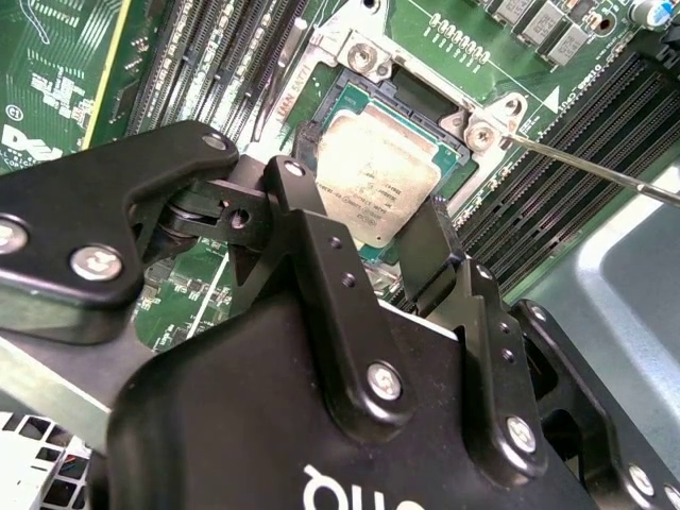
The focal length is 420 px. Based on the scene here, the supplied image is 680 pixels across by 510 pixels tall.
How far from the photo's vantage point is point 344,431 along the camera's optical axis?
6.3 centimetres

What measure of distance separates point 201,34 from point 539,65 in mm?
104

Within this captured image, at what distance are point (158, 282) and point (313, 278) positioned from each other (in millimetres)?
124

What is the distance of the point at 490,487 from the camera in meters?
0.07

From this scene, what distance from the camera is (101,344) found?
6.4cm

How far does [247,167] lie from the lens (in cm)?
11.8

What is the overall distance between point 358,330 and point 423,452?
22 mm

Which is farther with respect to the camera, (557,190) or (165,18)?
(557,190)

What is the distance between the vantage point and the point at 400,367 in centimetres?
7.1

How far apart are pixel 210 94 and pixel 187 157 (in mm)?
47

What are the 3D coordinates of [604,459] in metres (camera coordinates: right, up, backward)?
(0.056, -0.043, -0.087)

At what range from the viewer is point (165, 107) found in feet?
0.44

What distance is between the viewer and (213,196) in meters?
0.10

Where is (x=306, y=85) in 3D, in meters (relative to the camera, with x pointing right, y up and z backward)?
(-0.010, 0.053, -0.133)

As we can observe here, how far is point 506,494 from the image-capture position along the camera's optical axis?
0.226 feet

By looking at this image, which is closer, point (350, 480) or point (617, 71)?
point (350, 480)

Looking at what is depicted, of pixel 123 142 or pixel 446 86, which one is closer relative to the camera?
pixel 123 142

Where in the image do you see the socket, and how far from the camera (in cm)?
(409, 106), 13.5 cm
